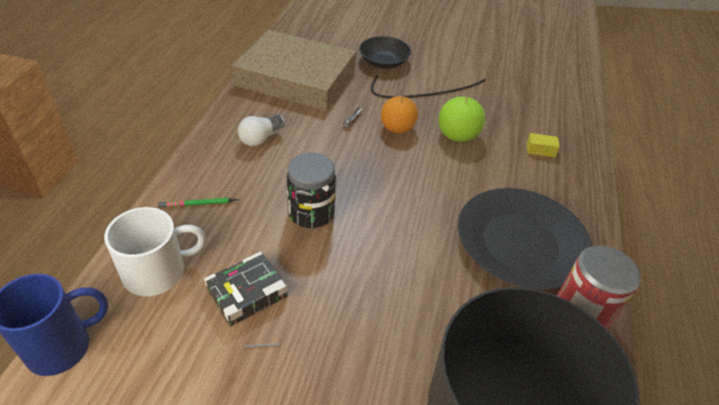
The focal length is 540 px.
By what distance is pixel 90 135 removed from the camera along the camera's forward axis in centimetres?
238.0

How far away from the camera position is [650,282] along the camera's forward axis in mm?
1997

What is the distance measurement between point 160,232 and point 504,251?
0.501m

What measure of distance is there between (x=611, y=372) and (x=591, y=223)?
1.068ft

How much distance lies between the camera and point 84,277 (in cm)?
74.3

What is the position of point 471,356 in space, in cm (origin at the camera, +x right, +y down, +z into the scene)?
(14.2, 19.5, 69.2)

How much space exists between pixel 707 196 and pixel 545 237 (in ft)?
6.284

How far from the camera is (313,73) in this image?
1.046 m

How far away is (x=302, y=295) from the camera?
745 mm

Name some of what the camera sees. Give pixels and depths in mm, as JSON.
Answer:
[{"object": "bulb", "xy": [258, 129], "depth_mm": 923}, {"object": "pen", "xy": [195, 202], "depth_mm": 844}, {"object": "mug", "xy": [145, 238], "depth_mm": 763}]

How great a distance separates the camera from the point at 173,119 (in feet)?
8.179

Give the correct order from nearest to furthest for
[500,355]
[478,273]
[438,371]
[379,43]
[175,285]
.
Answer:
[438,371]
[500,355]
[175,285]
[478,273]
[379,43]

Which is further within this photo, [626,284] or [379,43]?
[379,43]

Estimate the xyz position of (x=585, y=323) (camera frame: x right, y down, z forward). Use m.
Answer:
(0.256, 0.137, 0.622)

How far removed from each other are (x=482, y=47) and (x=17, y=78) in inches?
62.07

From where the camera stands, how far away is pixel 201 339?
27.12 inches

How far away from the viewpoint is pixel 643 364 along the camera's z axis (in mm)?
1763

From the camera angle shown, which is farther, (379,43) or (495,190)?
(379,43)
